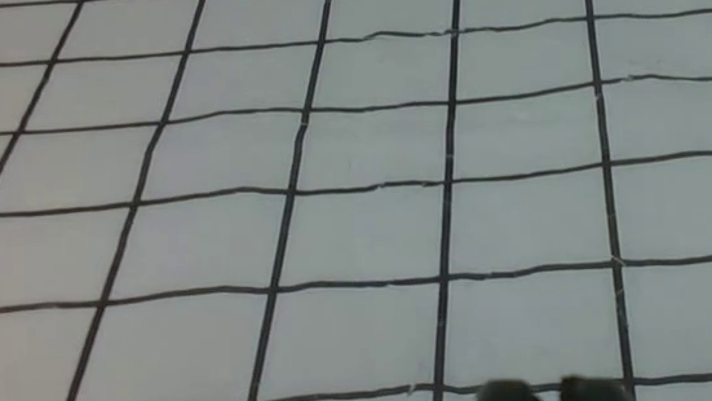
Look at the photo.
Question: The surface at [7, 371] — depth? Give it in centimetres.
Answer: 32.1 centimetres

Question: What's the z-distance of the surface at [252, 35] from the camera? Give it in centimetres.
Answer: 41.5 centimetres

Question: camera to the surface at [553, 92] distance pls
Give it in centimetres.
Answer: 36.5 centimetres

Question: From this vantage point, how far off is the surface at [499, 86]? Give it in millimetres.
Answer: 371 millimetres

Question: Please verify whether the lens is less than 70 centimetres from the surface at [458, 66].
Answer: yes

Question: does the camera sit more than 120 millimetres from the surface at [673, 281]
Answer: yes

